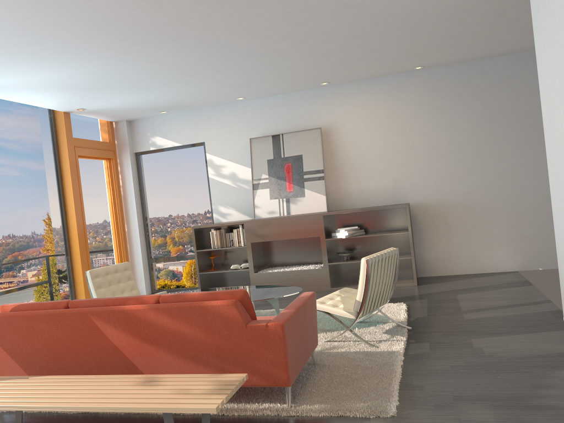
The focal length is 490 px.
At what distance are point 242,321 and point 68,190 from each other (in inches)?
213

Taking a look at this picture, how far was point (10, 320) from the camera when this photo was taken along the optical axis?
12.1ft

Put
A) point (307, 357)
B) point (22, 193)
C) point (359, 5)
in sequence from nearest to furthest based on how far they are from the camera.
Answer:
point (307, 357) < point (359, 5) < point (22, 193)

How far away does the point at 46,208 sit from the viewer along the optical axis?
7221 mm

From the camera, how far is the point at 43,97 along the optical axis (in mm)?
6535

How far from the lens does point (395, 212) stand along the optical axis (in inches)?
293

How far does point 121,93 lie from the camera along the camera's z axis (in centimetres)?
683

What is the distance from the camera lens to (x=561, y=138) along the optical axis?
341cm

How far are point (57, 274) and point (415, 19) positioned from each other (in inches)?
237

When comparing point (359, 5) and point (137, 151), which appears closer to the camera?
point (359, 5)

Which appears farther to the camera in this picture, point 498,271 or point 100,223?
point 100,223

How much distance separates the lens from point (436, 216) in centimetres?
744

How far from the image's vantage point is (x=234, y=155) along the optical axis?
326 inches

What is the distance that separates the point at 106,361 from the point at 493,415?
2.61m

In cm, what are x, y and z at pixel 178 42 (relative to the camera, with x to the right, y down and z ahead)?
(-106, -169, 502)

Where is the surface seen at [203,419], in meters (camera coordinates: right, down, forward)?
(-0.50, 1.35, 3.10)

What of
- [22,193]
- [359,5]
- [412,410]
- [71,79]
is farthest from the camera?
[22,193]

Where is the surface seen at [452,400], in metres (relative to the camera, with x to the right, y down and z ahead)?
(1.10, 1.25, 3.16)

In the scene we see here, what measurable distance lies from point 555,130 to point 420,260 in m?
4.23

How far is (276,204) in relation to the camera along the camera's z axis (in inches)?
306

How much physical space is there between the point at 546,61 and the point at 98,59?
4291mm

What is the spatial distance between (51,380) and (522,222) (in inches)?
252

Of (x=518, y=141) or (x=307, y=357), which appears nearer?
(x=307, y=357)
